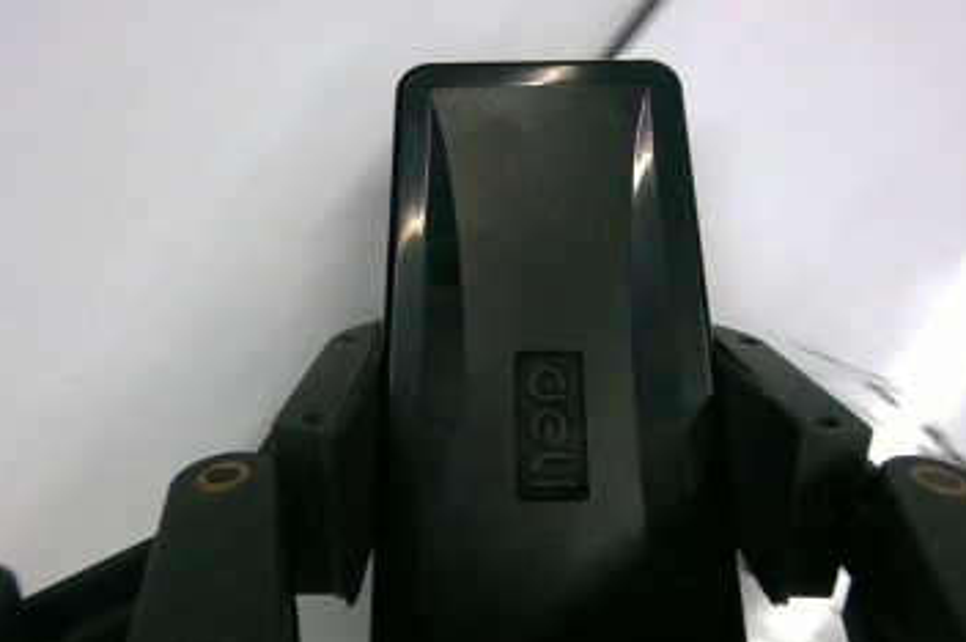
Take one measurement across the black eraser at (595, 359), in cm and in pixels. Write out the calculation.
True span ≈ 4.3 cm
Edge pixels: (388, 359), (709, 359)
Span in pixels = 709 − 388 = 321 px
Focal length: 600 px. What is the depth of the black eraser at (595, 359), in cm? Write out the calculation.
Distance = focal length × true span ÷ span in pixels = 600 × 4.3 ÷ 321 = 8.0 cm
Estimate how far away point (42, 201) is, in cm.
14.4
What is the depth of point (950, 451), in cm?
10.9
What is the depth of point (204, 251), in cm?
13.7
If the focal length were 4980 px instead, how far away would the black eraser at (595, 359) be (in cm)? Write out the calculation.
Distance = focal length × true span ÷ span in pixels = 4980 × 4.3 ÷ 321 = 66.7 cm
